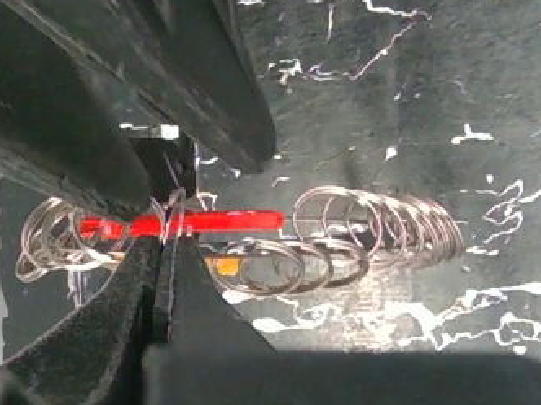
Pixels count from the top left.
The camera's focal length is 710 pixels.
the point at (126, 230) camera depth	15.9 centimetres.
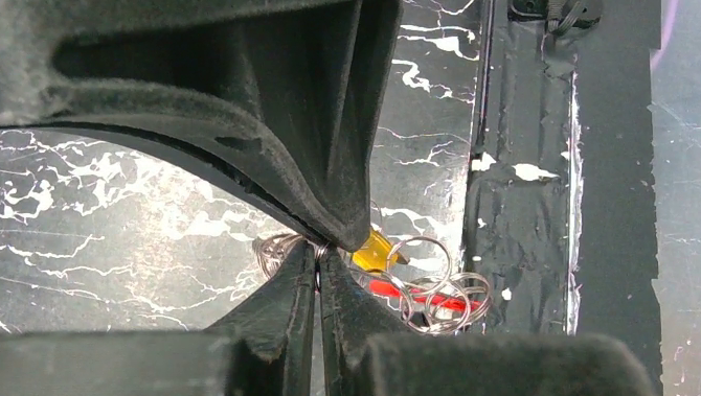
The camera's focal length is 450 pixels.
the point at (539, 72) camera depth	35.7 centimetres.
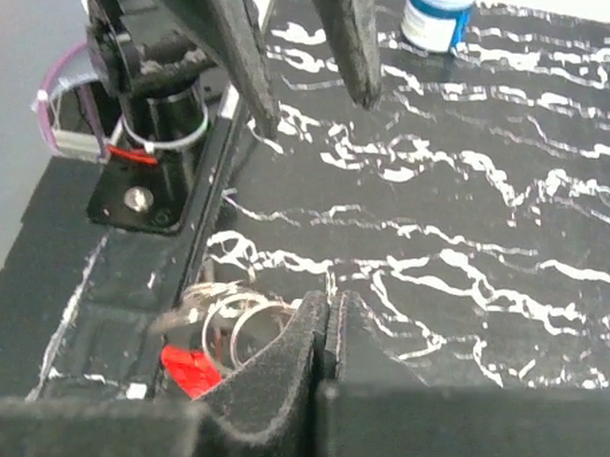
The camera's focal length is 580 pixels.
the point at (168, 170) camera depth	46.3 centimetres.
